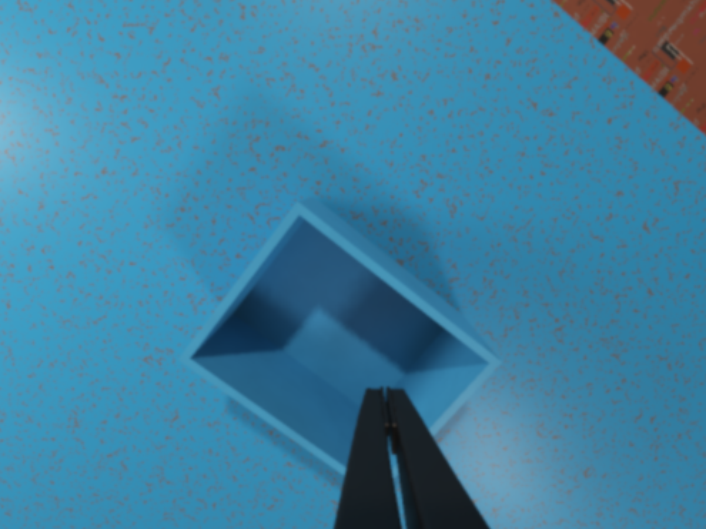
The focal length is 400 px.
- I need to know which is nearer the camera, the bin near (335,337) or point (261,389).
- point (261,389)
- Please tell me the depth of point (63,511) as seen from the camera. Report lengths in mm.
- 348 mm
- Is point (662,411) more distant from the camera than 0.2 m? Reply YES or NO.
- YES
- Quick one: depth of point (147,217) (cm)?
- 29.9 cm
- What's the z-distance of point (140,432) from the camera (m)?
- 0.333 m
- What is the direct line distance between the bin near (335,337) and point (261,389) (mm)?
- 79 mm
